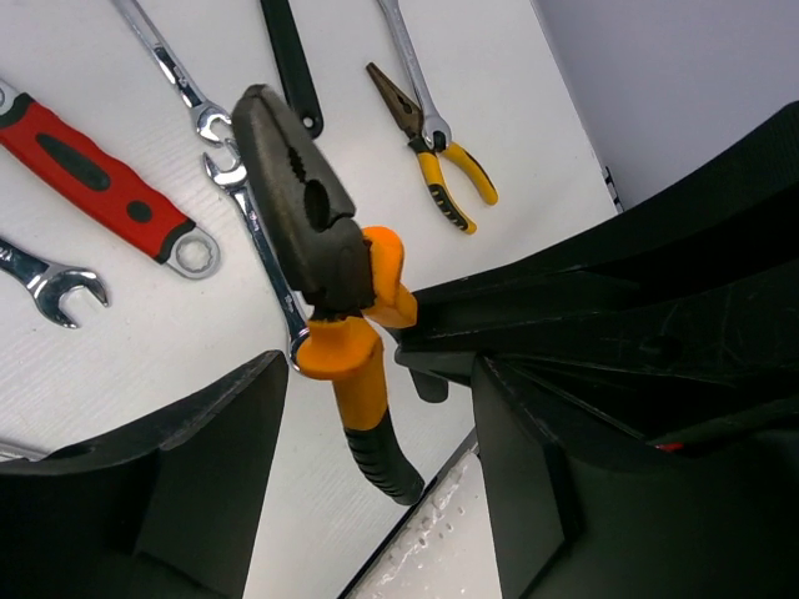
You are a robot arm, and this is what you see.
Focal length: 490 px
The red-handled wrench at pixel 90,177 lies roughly 21.7 centimetres from the fingertips.
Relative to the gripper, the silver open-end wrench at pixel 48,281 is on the left.
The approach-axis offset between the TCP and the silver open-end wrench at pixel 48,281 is 9.7 centimetres.
